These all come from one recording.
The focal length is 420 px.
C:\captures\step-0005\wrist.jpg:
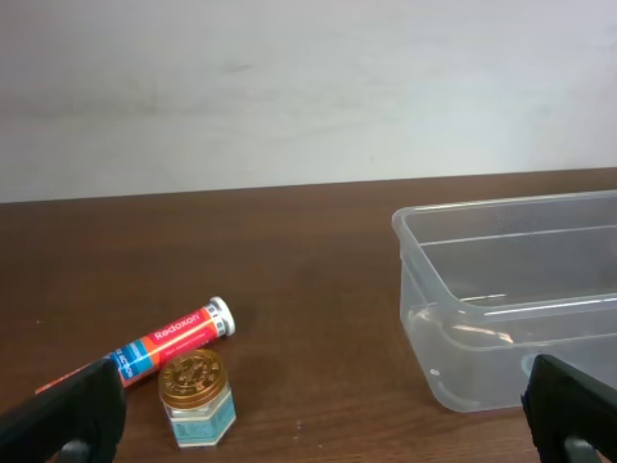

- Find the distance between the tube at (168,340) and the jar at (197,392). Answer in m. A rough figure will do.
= 0.08
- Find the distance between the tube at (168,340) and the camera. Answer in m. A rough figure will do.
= 0.32
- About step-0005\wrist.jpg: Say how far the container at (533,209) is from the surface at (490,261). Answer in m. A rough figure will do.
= 0.06
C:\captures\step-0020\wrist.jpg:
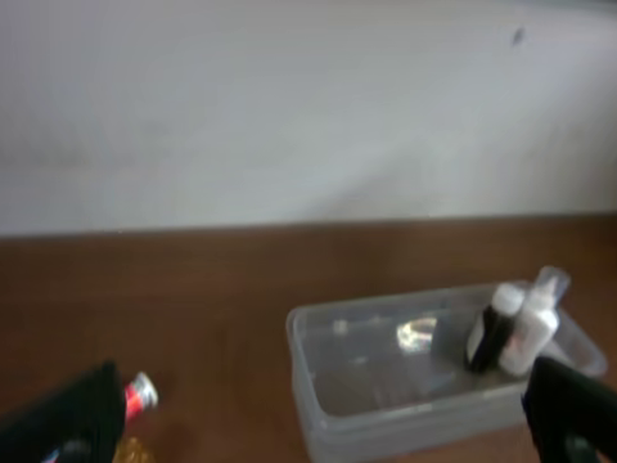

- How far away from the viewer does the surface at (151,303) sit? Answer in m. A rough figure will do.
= 0.54
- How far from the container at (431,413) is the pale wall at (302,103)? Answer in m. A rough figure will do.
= 0.44
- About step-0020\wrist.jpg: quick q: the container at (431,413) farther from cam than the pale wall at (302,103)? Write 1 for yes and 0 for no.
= 0
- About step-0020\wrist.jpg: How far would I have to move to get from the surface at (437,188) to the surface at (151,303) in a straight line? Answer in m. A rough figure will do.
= 0.51
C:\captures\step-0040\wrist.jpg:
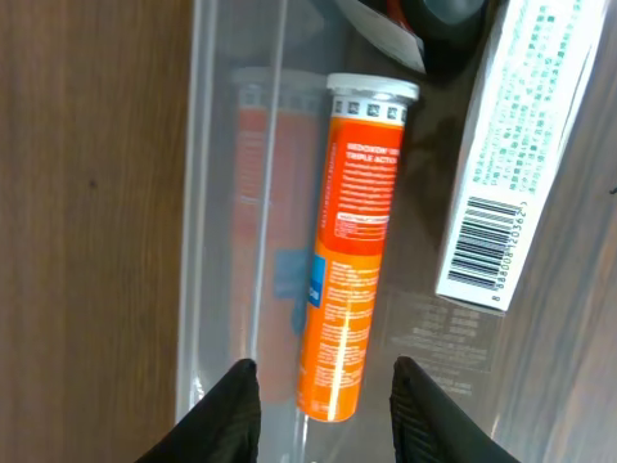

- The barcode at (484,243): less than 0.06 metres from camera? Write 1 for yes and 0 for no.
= 0
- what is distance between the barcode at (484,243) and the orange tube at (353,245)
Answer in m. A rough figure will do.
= 0.05
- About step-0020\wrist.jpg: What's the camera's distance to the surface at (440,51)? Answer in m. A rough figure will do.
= 0.59
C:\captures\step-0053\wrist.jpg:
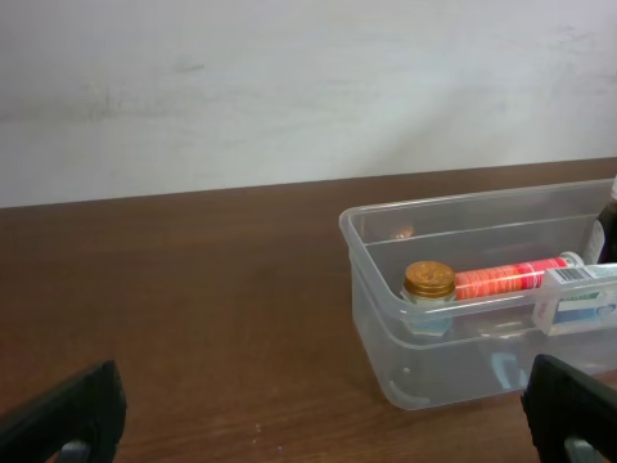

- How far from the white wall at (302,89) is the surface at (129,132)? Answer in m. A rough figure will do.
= 0.24
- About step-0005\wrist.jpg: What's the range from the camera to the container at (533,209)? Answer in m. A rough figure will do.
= 0.33
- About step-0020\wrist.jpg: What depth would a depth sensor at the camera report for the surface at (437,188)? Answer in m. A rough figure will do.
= 0.75
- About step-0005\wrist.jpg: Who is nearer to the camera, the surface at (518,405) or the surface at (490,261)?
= surface at (518,405)
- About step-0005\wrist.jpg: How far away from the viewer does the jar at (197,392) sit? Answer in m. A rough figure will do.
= 0.24
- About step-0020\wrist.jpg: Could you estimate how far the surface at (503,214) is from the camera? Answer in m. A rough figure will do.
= 0.81
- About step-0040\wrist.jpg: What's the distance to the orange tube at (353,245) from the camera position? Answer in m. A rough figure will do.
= 0.16
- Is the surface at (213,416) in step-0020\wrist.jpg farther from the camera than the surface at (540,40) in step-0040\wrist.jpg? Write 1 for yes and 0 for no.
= 1
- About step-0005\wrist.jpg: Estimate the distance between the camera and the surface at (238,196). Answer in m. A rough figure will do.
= 0.60
